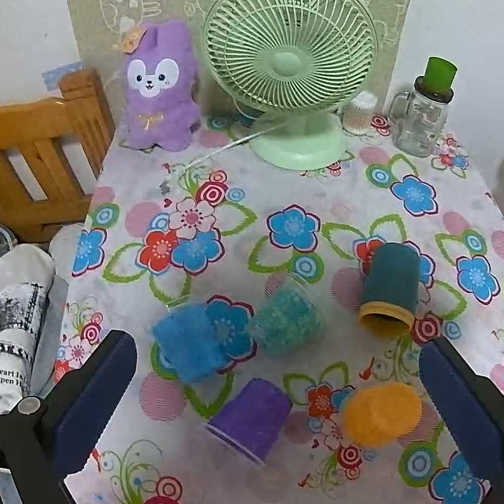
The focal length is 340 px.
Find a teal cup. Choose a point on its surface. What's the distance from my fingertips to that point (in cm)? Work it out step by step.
Where the fingertips would meet: pixel (274, 324), depth ≈ 13.1 cm
Teal cup: pixel (285, 320), depth ≈ 34.4 cm
Ahead = object depth - fingertip depth = 34.4 - 13.1 = 21.3 cm
Right of the fingertips ≈ 1.1 cm
Down from the fingertips ≈ 5.3 cm
Total distance = sqrt(ahead^2 + right^2 + down^2) = sqrt(21.3^2 + 1.1^2 + 5.3^2) = 22.0 cm
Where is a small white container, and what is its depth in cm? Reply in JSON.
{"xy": [360, 115], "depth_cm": 59.2}
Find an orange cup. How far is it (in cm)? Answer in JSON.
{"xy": [380, 415], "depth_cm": 26.8}
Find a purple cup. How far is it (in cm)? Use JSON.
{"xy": [249, 420], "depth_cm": 28.0}
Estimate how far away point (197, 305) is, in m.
0.350
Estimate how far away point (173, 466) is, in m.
0.294
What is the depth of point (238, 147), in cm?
58.8
